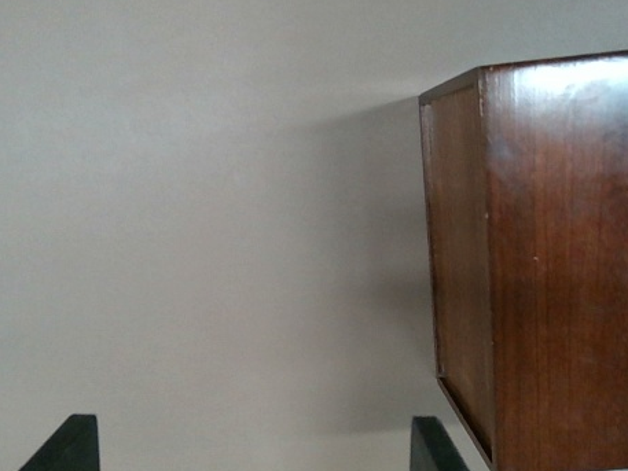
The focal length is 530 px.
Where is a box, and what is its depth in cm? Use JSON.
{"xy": [586, 265], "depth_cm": 41.9}
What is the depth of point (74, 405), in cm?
68.1
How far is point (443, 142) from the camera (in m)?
0.523
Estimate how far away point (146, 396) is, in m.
0.675
